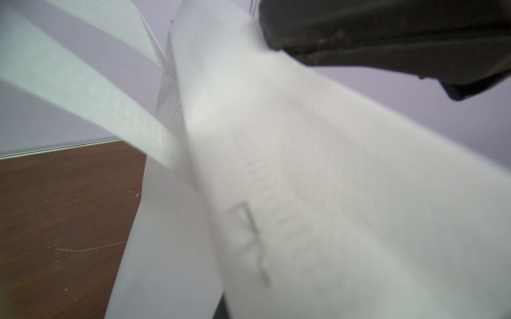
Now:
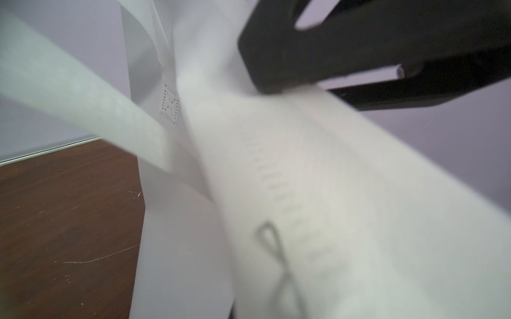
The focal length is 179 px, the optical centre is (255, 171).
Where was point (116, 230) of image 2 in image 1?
[110, 225]
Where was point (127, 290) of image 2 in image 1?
[110, 282]
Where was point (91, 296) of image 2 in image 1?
[76, 283]
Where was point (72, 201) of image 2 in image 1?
[75, 194]
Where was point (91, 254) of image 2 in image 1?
[83, 244]
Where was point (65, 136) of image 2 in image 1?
[80, 136]
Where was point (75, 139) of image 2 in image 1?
[89, 140]
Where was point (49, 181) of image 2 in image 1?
[58, 174]
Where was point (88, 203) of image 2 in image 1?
[89, 197]
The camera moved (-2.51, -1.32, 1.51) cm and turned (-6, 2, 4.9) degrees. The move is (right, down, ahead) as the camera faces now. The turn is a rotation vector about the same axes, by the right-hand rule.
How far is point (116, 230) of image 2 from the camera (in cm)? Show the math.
Match in image 1: (110, 225)
Lens distortion: small
Without the rotation = (110, 225) rotated by (6, -2, -4.9) degrees = (108, 219)
Shift in y = 219 - 230 = -11 px
Pixels from centre = 219 - 171 = 48 px
Depth = (focal length * move down - pixels from centre * move ahead) / shift = (179 * (-1.32) - 48 * 1.51) / (-11) = (-236.28 - 72.48) / (-11) = -308.76 / (-11) = 28.1 cm
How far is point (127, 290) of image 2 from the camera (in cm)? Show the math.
Match in image 1: (110, 282)
Lens distortion: small, but non-square pixels can throw off triangulation
Depth by eye: about 22.2 cm
